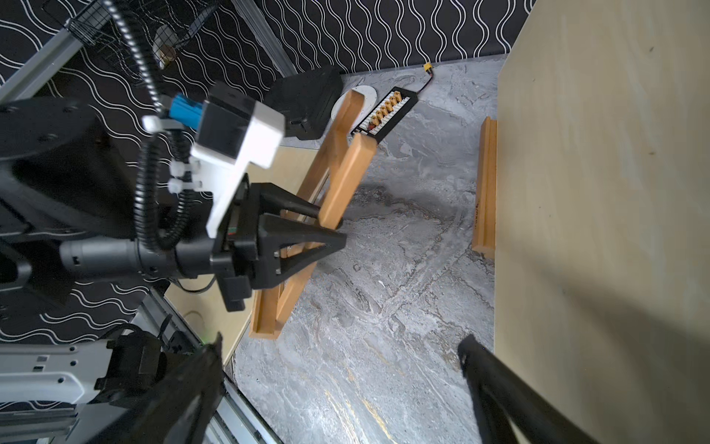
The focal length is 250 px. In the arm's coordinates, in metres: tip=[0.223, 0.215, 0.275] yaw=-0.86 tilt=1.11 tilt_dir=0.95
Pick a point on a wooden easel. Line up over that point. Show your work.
Wooden easel: at (341, 161)
Going straight down, the gripper lands at: (441, 386)
Offset right in the picture ≈ -0.030 m
Offset up in the picture ≈ 0.162 m
Picture right, in the arm's axes = (cos(yaw), sin(yaw)) = (cos(-0.86), sin(-0.86)) = (0.652, -0.758)
Picture up, in the arm's axes = (-sin(yaw), cos(yaw)) = (0.758, 0.652)
Move = offset right · picture right + offset up · picture up = -0.030 · (0.652, -0.758) + 0.162 · (0.758, 0.652) = (0.103, 0.128) m
Goal = tip + move = (0.223, 0.215) + (0.103, 0.128) = (0.326, 0.343) m
Length of the move = √(0.103² + 0.128²) = 0.164 m
Lined up to begin with (within 0.02 m)? 0.164 ≥ 0.02, so no
